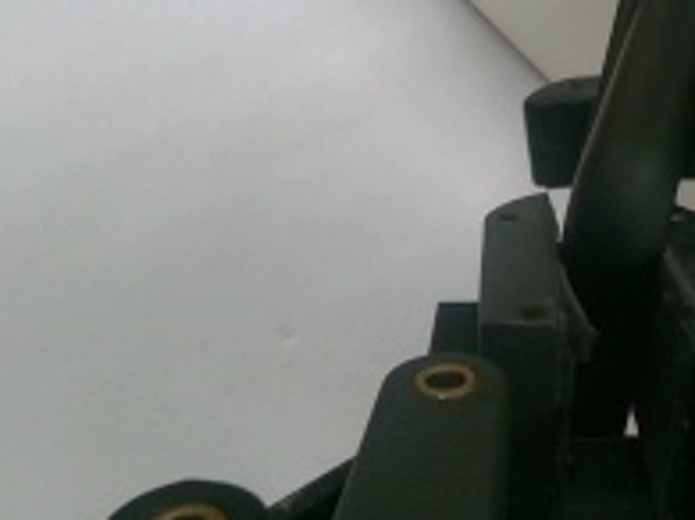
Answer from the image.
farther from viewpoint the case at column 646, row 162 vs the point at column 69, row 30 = the point at column 69, row 30
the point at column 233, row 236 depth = 11 inches
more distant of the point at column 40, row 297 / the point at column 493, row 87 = the point at column 493, row 87
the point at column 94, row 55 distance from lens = 12 inches
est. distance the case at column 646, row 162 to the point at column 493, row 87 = 10 inches
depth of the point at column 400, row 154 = 12 inches
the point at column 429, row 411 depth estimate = 3 inches
